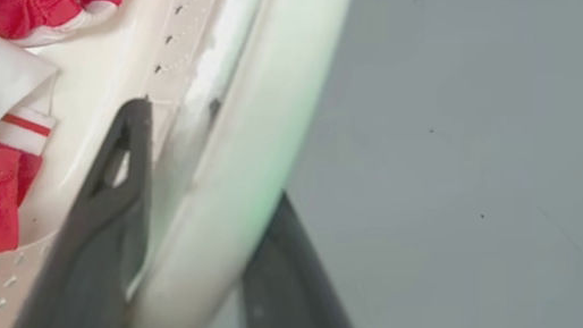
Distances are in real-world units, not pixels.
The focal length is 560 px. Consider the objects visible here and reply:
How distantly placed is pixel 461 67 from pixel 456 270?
0.140 metres

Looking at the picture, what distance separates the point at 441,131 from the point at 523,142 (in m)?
0.059

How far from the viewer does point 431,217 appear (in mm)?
420

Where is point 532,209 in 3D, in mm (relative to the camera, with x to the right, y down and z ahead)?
(162, 29, 437)

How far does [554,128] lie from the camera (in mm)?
441

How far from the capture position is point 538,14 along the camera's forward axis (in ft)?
1.440

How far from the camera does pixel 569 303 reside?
442mm

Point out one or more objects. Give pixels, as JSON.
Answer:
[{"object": "handle", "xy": [287, 22]}]

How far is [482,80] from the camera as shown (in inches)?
16.93

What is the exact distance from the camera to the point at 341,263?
40.5cm

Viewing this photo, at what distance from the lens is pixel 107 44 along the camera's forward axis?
0.747ft

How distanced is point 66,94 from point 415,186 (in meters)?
0.266

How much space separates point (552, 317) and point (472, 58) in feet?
0.603

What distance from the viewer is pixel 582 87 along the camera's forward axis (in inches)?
17.55

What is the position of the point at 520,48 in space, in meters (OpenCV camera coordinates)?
(0.160, -0.085, 0.436)
